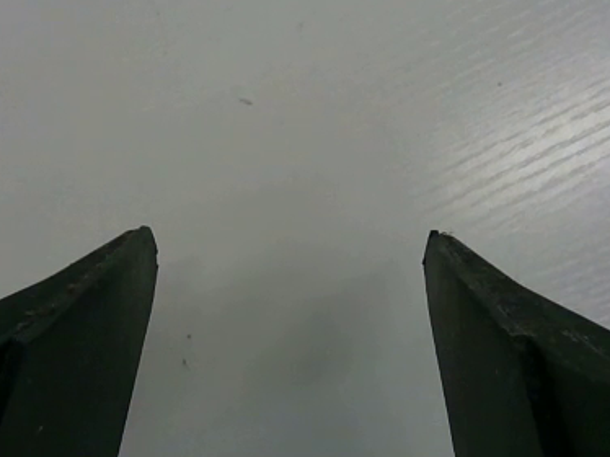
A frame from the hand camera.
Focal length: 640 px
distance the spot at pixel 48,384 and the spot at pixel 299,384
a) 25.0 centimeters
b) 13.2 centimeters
b
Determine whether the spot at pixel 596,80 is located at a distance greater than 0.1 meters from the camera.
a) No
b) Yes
b
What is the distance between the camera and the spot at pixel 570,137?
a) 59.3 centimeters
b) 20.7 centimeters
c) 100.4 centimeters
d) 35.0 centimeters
b
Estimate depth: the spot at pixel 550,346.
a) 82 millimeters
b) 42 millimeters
a
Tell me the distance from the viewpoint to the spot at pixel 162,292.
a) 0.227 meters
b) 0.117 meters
a
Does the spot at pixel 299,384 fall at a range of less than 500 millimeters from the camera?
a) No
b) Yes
b
